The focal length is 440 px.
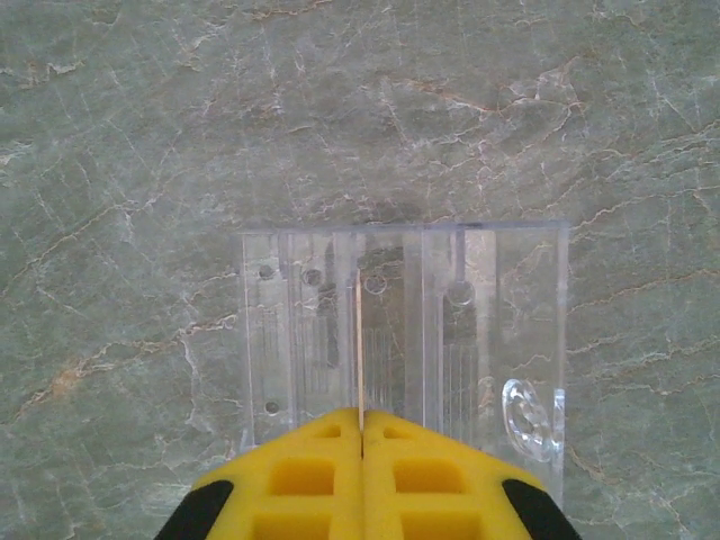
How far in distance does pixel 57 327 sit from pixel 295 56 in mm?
164

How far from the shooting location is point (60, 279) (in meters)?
0.201

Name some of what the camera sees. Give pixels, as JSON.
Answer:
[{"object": "thin card", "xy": [360, 350]}]

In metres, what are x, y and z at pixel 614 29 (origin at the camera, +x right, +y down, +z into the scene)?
(0.103, -0.097, 0.179)

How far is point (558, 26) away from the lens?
7.07 inches

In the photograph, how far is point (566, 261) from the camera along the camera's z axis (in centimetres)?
18.8

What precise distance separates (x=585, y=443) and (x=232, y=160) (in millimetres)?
201

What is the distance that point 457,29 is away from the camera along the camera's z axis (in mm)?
182

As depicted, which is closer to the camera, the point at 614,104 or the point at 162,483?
the point at 614,104

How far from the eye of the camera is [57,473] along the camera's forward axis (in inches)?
8.26

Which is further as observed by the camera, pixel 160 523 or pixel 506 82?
pixel 160 523

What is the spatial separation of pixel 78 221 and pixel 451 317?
0.174m

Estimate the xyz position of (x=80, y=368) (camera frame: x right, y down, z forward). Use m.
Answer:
(-0.133, 0.048, 0.204)

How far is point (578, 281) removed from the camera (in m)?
0.189

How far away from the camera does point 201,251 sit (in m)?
0.196

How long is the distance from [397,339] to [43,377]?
0.168 metres

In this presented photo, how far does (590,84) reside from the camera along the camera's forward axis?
181mm

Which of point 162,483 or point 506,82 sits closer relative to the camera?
point 506,82
